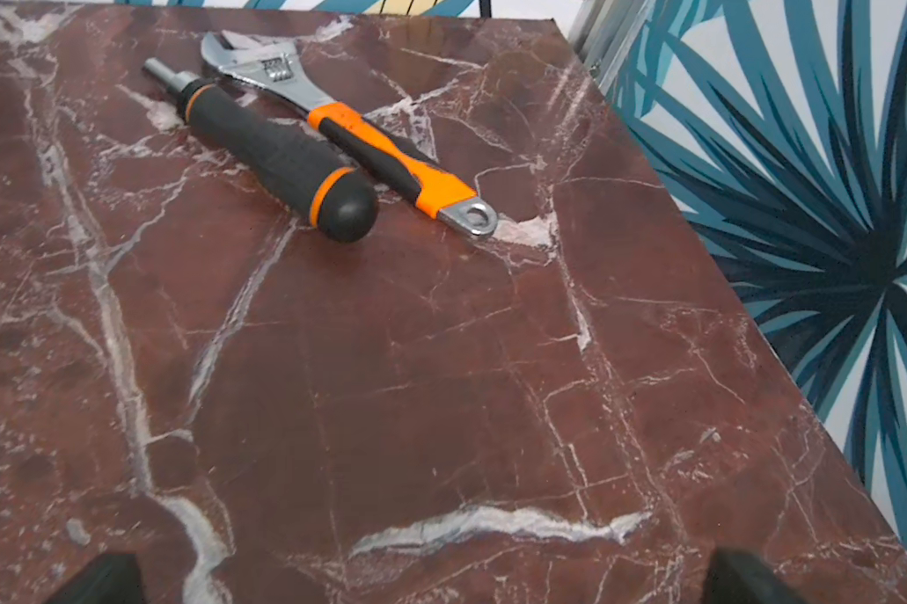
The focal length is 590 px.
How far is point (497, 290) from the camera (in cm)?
31.3
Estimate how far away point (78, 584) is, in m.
0.084
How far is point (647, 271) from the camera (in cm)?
34.7
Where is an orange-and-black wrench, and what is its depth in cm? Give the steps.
Pixel: (262, 62)
Endpoints: (223, 34), (496, 223)
Span in pixels = √((496 - 223)² + (223 - 34)²) = 332 px
True span ≈ 19.6 cm
Depth = focal length · true span / span in pixels = 590 · 19.6 / 332 = 34.8 cm
